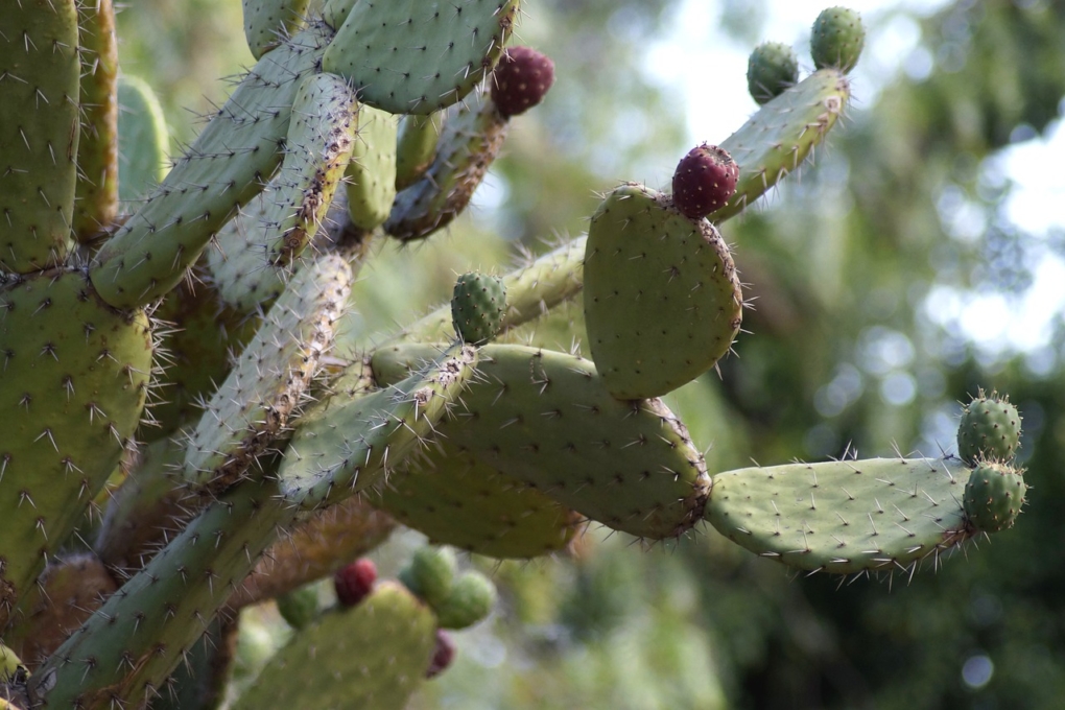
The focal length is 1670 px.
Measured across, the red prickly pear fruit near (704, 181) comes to 4.0 centimeters.
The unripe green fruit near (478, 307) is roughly 3.6 centimeters across.
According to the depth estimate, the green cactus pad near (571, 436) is 117.2 centimeters from the camera.
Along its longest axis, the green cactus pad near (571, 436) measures 25.1 centimeters.
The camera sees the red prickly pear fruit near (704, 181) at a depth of 105.4 centimeters.
